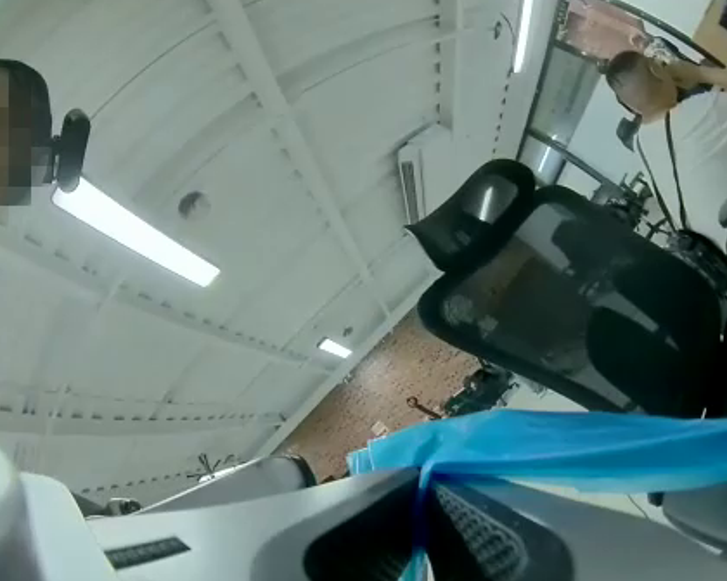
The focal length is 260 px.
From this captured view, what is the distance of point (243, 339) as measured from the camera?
9.548ft

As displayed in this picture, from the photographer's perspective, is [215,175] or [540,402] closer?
[215,175]

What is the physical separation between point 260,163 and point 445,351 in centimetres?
409.3

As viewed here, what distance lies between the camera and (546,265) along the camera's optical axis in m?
0.412

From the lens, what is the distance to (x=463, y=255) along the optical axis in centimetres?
45.9

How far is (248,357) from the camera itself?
10.583 ft

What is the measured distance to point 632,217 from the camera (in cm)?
191.7

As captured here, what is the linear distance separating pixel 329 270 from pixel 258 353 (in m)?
1.325

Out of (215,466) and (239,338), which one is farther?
(215,466)

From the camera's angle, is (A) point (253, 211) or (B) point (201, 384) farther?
(B) point (201, 384)

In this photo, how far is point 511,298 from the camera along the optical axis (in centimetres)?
40.1

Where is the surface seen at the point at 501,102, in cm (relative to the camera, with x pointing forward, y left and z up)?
(322.8, -188.3, 292.0)

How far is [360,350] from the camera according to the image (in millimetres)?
5028

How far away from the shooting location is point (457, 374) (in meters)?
4.344

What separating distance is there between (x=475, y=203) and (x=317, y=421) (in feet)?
16.587

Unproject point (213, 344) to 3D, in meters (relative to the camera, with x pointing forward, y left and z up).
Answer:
(2.686, 1.627, -0.535)

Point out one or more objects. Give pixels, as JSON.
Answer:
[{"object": "bag", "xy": [630, 448]}]

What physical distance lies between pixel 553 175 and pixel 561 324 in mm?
4975
